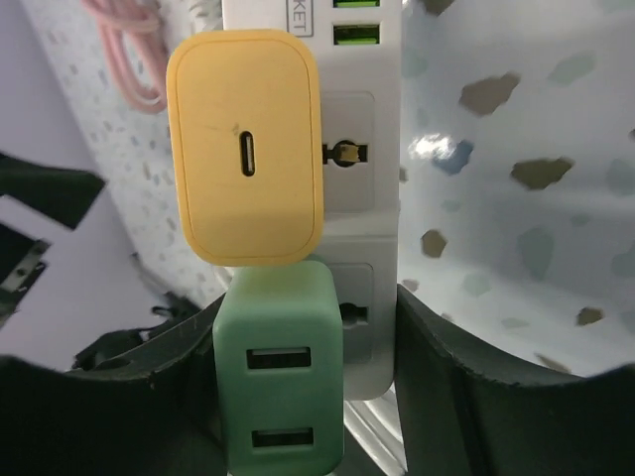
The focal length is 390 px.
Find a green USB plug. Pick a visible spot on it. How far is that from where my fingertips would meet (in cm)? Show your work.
Where the fingertips would meet: pixel (321, 291), depth: about 14.9 cm
Green USB plug: pixel (279, 346), depth: about 8.0 cm
Forward = object depth - fingertip depth = 8.0 - 14.9 = -6.9 cm
Right of the fingertips: about -0.8 cm
Down from the fingertips: about 0.3 cm
Straight-line distance = sqrt(forward^2 + right^2 + down^2) = sqrt((-6.9)^2 + (-0.8)^2 + 0.3^2) = 7.0 cm
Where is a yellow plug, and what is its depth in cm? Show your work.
Pixel: (245, 124)
Edges: (241, 31), (249, 265)
Apparent span = sqrt((249 - 241)^2 + (265 - 31)^2) = 234 px
Real span: about 4.6 cm
Depth = focal length * real span / apparent span = 390 * 4.6 / 234 = 7.7 cm
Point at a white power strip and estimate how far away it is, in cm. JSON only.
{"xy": [360, 71], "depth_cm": 9.5}
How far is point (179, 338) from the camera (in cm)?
9.1
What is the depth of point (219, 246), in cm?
8.1
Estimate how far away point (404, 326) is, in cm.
11.4
